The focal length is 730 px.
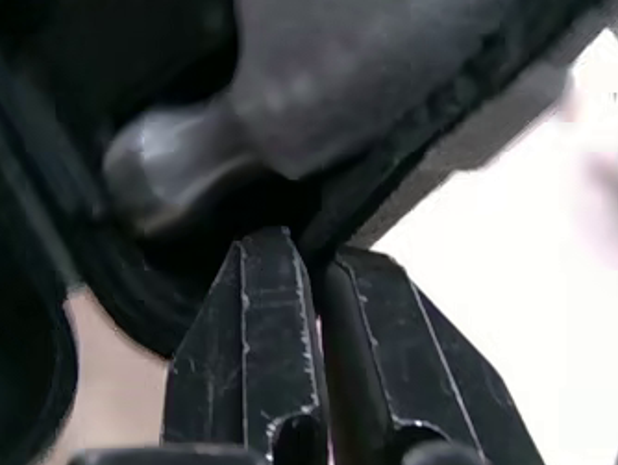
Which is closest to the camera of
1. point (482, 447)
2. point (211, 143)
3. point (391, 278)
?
point (482, 447)

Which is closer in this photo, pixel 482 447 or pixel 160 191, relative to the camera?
pixel 482 447

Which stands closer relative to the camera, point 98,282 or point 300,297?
point 300,297

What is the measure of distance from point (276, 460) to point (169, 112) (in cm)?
8.9

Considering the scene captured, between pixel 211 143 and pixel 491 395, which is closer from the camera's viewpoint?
pixel 491 395

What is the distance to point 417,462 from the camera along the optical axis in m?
0.063

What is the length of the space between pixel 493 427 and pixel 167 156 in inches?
3.26

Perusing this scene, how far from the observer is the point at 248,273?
90 millimetres

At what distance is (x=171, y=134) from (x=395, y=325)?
0.225 feet

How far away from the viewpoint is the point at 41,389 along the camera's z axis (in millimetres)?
133

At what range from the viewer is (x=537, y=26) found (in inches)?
3.95

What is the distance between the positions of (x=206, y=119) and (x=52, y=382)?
0.057 m

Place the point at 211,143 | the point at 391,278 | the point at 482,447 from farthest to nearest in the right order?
the point at 211,143, the point at 391,278, the point at 482,447

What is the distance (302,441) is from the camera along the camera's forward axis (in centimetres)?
6.8

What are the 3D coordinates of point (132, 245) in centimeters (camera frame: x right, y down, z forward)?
(-3.6, 0.3, 14.7)

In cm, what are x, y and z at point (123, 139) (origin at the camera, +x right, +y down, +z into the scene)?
(-3.7, -1.8, 14.1)

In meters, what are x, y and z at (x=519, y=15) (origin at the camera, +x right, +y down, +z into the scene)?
(0.028, -0.029, 0.101)

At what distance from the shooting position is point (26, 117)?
0.152 m

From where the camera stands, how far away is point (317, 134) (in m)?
0.109

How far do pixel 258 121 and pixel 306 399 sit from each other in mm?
59

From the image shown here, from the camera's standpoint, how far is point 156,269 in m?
0.146

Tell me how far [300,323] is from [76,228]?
3.18 inches

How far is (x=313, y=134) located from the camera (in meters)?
0.109
